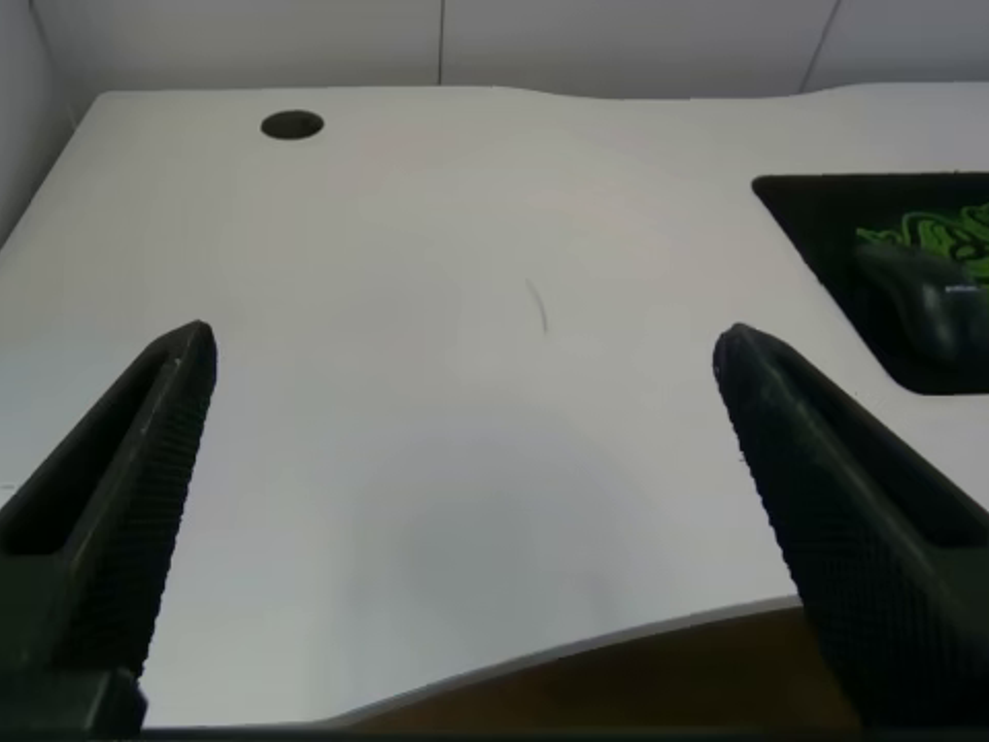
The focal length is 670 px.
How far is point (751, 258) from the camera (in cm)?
49.0
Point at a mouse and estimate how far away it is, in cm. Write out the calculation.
Location: (932, 291)
Opposite edges: (896, 245), (975, 356)
Apparent size = √((975 − 896)² + (356 − 245)²) = 136 px
Real size ≈ 8.8 cm
Depth = focal length × real size / apparent size = 670 × 8.8 / 136 = 43.4 cm
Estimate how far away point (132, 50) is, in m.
0.670
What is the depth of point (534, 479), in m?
0.352
